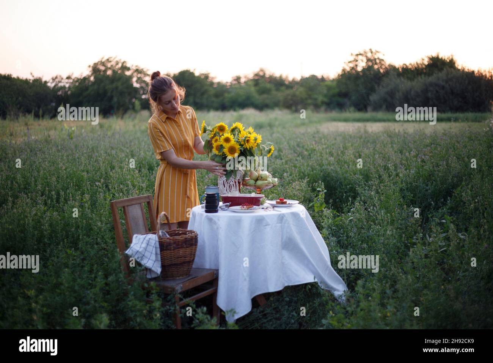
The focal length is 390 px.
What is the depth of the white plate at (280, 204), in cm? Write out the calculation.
Endpoints: (266, 203), (299, 202)
Physical span ~ 37.0 cm
Span in the image = sqrt((299 - 266)**2 + (203 - 202)**2) = 33 px
Distance = focal length * physical span / span in the image = 390 * 37.0 / 33 = 437.3 cm
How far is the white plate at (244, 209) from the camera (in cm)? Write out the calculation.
Endpoints: (228, 208), (260, 209)
Physical span ~ 32.9 cm
Span in the image = sqrt((260 - 228)**2 + (209 - 208)**2) = 32 px
Distance = focal length * physical span / span in the image = 390 * 32.9 / 32 = 401.0 cm
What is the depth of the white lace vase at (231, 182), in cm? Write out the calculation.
Endpoints: (217, 180), (242, 180)
Physical span ~ 27.3 cm
Span in the image = 242 - 217 = 25 px
Distance = focal length * physical span / span in the image = 390 * 27.3 / 25 = 425.9 cm
